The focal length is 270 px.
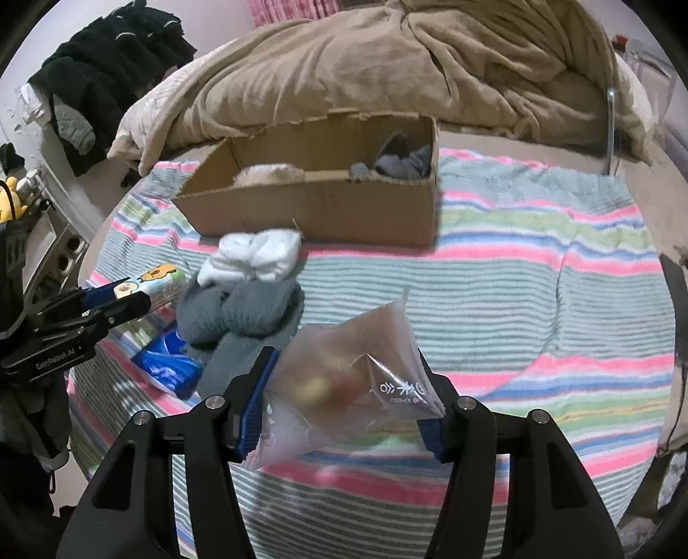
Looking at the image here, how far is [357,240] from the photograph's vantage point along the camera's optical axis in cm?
21.1

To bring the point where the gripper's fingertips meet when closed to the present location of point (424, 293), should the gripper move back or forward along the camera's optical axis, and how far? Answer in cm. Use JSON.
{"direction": "forward", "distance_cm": 4.8}

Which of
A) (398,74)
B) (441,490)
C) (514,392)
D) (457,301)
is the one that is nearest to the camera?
(441,490)

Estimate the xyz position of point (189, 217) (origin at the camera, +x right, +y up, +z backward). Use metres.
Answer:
(-0.163, 0.070, -0.247)

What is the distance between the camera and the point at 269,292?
177 mm

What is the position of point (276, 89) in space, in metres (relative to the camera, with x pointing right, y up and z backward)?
(-0.120, 0.363, -0.394)

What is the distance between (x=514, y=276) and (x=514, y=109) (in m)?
0.339

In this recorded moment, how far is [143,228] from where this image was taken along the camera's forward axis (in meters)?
0.358

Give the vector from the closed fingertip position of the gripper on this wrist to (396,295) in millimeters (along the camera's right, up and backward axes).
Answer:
(39, 27, -54)

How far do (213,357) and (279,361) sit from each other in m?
0.094

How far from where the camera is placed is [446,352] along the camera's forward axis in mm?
155

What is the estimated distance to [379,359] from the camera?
9.0cm

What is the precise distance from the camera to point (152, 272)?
19.1 centimetres

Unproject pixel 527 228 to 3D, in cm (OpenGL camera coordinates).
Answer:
(15.8, 4.5, -18.0)

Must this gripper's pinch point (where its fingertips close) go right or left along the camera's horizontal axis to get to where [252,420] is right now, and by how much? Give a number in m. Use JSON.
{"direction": "left", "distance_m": 0.030}

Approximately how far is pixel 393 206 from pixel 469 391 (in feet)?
0.422

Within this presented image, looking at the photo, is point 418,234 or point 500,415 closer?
point 500,415

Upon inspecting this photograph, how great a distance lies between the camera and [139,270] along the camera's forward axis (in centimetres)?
31.0

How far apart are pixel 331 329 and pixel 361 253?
10.9cm

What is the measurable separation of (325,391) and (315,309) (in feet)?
0.344

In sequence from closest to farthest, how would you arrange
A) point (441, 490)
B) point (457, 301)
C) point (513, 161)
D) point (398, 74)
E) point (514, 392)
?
point (441, 490) < point (514, 392) < point (457, 301) < point (513, 161) < point (398, 74)

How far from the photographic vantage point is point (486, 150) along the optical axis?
1.043 ft

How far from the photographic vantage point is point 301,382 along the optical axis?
9.1cm

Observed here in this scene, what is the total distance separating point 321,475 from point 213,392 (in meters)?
0.093

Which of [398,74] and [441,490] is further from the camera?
[398,74]

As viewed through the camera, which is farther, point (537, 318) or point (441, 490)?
point (537, 318)

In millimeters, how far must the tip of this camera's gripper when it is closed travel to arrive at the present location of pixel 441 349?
70
